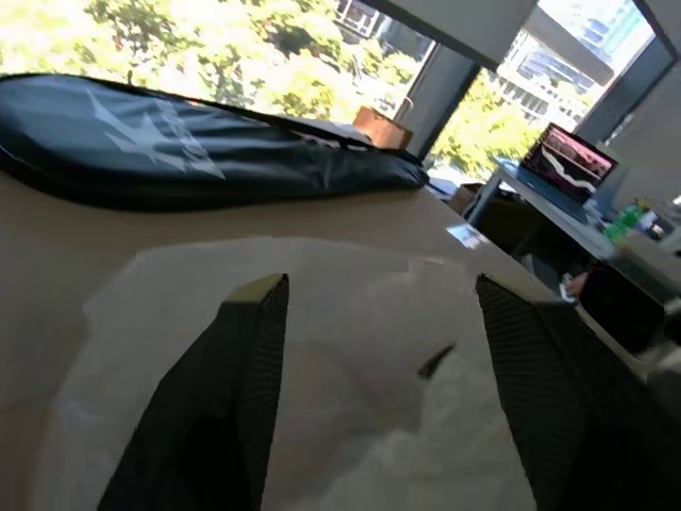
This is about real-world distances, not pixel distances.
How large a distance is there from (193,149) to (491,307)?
1.447ft

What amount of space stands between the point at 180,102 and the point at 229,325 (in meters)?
0.545

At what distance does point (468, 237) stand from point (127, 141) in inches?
21.20

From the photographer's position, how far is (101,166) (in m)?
0.375

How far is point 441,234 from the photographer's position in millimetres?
679

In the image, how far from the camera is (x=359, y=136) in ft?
2.484

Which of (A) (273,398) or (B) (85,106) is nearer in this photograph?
(A) (273,398)

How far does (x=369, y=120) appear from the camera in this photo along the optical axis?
1028 millimetres

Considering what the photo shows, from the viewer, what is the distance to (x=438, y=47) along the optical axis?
0.971 metres

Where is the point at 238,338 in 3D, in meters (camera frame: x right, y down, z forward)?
(-0.017, 0.013, 0.070)

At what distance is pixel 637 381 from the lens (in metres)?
0.065

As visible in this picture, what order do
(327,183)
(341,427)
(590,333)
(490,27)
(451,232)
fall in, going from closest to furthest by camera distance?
(590,333) → (341,427) → (327,183) → (451,232) → (490,27)

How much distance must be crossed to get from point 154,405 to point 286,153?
0.533 m

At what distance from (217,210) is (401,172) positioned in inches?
14.72

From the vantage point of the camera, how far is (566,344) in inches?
2.71

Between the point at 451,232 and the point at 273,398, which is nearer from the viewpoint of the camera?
the point at 273,398

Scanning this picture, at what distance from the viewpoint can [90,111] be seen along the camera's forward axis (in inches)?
17.23

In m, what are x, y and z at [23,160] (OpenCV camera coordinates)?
(-0.259, -0.083, 0.346)

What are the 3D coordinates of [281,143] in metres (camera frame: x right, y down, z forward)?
(-0.078, -0.162, 0.583)

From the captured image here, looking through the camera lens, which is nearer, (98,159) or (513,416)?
(513,416)

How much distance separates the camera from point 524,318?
0.259 feet

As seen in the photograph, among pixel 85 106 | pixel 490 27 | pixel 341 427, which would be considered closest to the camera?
pixel 341 427

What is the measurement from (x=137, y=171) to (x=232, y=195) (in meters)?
0.099
